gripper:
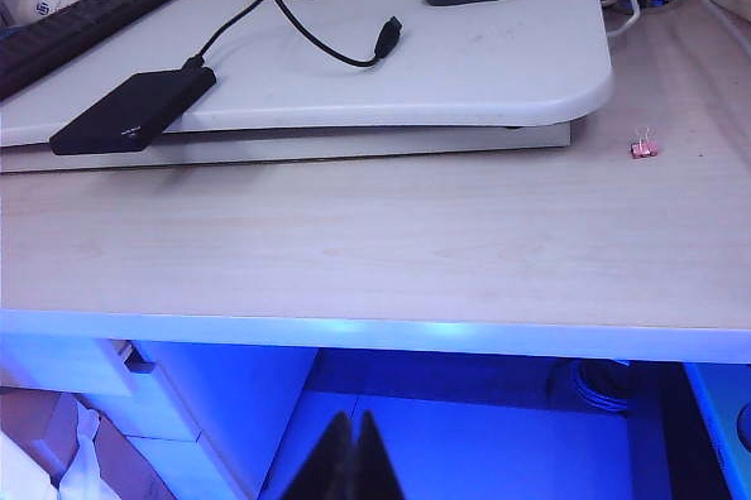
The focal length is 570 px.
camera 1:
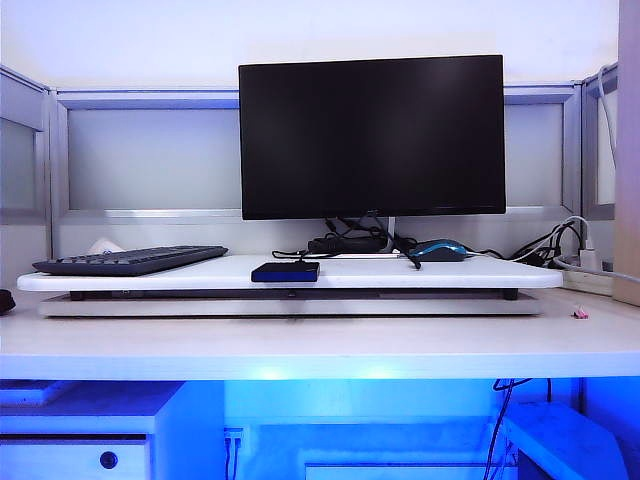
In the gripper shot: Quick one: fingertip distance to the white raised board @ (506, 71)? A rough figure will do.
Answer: 35 cm
